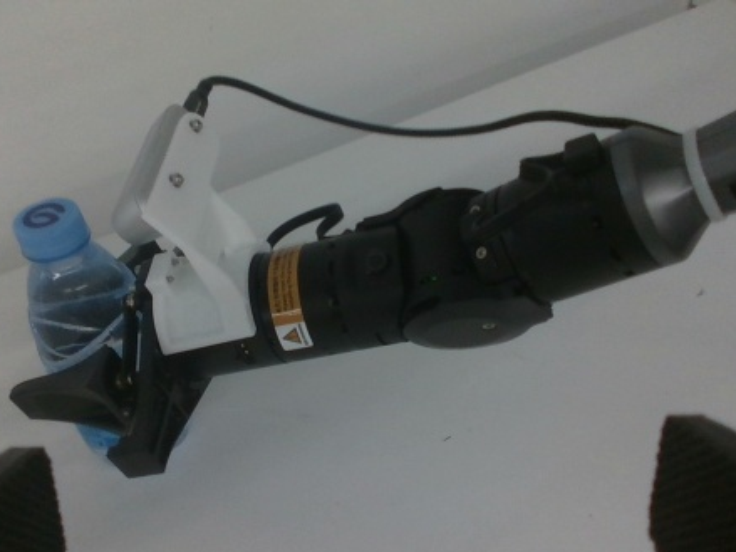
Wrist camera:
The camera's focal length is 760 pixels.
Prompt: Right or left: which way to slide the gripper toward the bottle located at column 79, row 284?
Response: Left, judging by the image.

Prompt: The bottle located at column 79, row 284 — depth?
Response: Roughly 35.9cm.

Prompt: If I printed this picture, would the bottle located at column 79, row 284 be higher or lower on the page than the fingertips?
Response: In the picture, the bottle located at column 79, row 284 appears higher than the fingertips.

